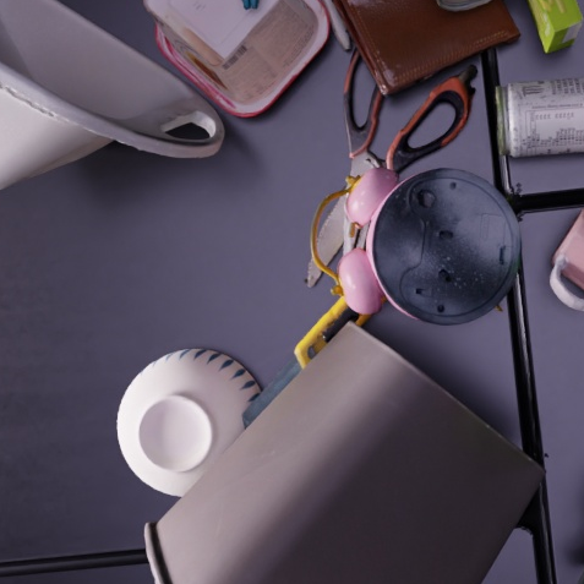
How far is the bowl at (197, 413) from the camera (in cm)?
87.4
